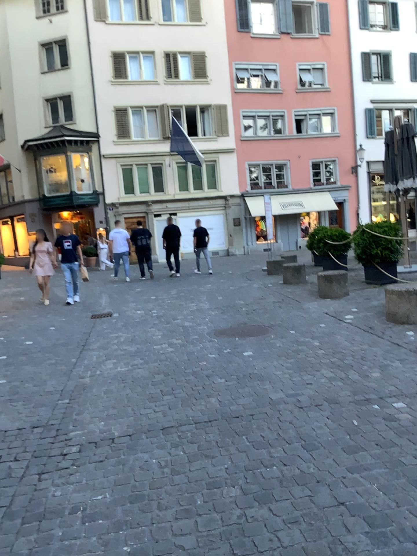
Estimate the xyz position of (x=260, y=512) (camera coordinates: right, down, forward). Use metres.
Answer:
(0.24, 1.07, 2.06)

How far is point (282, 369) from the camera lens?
4043 millimetres

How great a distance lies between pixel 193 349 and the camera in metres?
4.98

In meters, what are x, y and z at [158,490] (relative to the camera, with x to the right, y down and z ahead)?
(-0.25, 1.10, 2.33)

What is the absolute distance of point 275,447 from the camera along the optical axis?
2.64 meters

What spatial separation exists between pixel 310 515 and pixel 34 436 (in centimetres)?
199

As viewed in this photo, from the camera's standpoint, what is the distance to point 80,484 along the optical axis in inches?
97.4

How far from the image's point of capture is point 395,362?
13.0ft

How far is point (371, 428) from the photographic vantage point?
2.79 metres

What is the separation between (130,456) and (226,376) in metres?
1.44

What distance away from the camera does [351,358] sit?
417 cm

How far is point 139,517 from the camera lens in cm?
213

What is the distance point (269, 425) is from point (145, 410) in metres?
0.97

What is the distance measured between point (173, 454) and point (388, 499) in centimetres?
118

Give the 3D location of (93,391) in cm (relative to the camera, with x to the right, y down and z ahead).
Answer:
(-98, 102, 398)

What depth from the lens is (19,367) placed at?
193 inches
